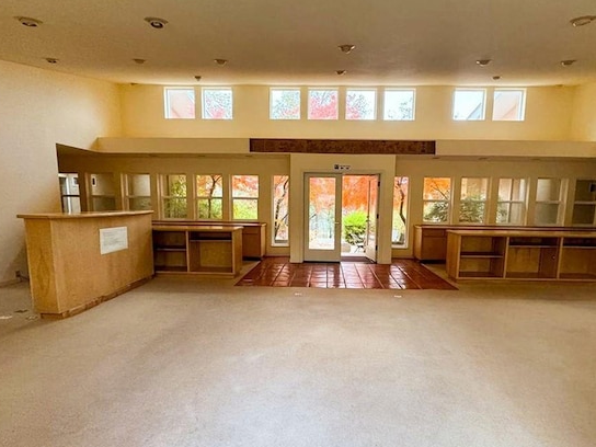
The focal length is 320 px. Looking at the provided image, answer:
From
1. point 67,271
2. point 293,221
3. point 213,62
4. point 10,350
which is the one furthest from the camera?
point 293,221

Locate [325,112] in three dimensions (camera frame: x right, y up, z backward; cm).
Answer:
(72, 274, -811)

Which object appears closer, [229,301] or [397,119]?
[229,301]

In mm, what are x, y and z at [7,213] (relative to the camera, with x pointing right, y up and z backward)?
(-4738, 157, -5660)

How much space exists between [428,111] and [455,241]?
3682 mm

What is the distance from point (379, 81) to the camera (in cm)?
638

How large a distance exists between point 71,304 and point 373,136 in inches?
267

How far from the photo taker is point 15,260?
5.80m

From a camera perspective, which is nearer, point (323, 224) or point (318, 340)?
point (318, 340)

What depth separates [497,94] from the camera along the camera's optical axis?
7738 millimetres

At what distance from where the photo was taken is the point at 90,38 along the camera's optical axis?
4.63m

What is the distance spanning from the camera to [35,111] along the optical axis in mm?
6056

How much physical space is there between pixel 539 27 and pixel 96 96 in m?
8.21

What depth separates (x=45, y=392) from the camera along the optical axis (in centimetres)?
251

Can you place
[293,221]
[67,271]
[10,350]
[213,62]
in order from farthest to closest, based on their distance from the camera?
[293,221], [213,62], [67,271], [10,350]

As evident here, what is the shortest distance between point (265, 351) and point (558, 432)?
2.31m

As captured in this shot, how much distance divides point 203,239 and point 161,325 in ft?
8.53

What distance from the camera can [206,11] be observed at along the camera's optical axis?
3698 millimetres

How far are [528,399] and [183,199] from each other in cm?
830

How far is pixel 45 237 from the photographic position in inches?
156

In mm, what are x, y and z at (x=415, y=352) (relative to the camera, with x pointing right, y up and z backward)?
(1153, -1257, -3050)

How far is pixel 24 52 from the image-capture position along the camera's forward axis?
203 inches

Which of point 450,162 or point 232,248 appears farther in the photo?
point 450,162
